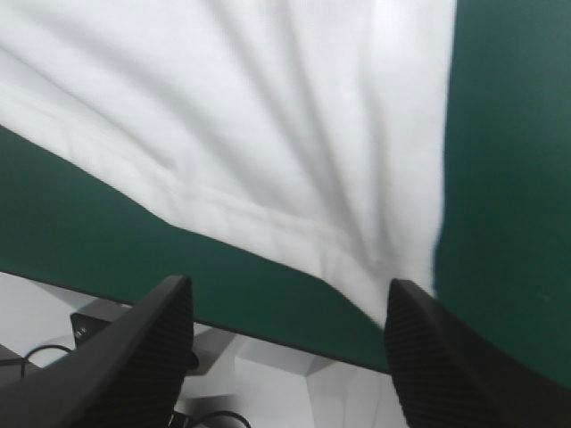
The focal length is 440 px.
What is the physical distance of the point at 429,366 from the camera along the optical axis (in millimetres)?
91

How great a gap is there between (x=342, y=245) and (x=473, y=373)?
99mm

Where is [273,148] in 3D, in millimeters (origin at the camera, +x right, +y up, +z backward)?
(-4, 17, -168)

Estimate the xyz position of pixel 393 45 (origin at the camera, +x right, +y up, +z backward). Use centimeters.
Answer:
(3.4, 4.7, -14.1)

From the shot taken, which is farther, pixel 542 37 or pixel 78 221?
pixel 78 221

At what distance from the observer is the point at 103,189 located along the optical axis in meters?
0.205

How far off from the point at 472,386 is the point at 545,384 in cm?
1.2

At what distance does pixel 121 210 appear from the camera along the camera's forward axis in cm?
20.6

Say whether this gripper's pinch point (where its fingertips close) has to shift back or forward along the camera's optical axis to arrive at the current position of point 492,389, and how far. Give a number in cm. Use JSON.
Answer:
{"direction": "back", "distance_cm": 5.2}

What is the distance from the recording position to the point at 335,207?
16.9cm

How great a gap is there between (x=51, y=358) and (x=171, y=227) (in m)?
0.170

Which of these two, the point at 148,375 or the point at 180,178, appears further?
the point at 180,178

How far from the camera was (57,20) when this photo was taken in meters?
0.177

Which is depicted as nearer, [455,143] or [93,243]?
[455,143]

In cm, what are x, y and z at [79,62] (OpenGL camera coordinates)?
(-8.4, 5.3, -18.2)

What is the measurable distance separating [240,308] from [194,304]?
2.4 cm

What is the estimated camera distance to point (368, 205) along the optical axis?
6.42 inches

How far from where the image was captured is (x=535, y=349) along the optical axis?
162 mm

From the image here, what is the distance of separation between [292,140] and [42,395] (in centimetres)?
11.8

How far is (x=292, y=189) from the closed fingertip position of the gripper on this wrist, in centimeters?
6.0

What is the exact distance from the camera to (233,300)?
20.3 centimetres

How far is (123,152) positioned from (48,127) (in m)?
0.040

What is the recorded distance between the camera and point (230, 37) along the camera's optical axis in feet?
0.515

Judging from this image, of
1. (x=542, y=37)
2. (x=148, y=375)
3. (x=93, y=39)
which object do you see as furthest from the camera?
(x=93, y=39)

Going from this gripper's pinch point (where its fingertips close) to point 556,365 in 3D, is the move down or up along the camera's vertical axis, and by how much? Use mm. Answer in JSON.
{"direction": "down", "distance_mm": 31}

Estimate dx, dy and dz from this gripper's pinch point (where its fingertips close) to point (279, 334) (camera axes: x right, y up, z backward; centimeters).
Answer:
(-0.4, -3.2, -7.7)

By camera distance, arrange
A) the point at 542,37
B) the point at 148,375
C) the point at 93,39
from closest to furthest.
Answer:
the point at 148,375 → the point at 542,37 → the point at 93,39
